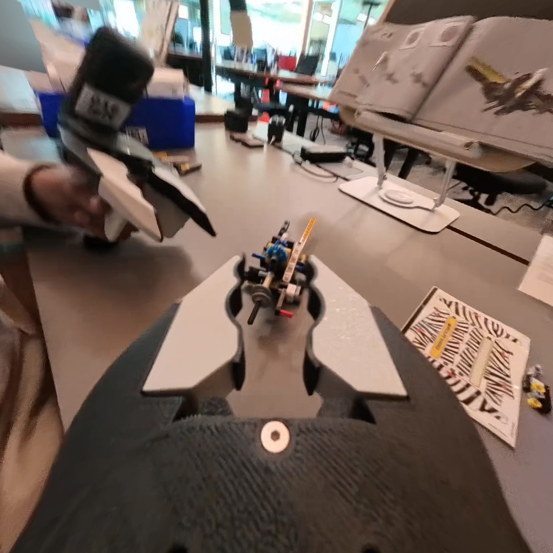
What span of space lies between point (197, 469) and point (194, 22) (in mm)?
6133

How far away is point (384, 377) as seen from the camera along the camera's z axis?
67 mm

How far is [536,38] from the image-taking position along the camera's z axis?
27.8 centimetres

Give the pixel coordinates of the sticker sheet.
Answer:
(472, 359)

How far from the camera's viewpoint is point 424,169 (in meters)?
3.365

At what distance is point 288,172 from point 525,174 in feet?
7.510

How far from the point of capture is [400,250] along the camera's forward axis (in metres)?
0.366

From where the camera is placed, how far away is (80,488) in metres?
0.046

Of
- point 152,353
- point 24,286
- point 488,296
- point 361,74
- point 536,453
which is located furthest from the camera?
point 361,74

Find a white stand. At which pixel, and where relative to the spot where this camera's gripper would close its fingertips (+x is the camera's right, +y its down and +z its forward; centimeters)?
(401,203), offset (25.9, -13.7, 33.0)

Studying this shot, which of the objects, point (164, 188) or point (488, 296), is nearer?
point (164, 188)

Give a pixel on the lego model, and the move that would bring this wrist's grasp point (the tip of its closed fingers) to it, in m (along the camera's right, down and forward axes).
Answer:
[278, 269], offset (0.002, 0.007, 0.082)

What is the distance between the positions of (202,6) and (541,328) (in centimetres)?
192.5

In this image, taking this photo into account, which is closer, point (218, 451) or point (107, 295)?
point (218, 451)

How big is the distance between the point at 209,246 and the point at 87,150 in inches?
5.99

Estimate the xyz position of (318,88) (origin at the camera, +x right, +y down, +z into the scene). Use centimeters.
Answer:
(44.4, -196.1, 242.5)

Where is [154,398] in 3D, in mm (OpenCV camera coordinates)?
(-32, 32, 61)

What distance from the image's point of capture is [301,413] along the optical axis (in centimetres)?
17.8

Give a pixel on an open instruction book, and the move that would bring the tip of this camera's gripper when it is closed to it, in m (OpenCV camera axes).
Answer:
(434, 75), offset (0.227, -0.276, 0.182)

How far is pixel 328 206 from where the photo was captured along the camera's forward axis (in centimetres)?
45.2

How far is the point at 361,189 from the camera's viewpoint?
0.523 meters
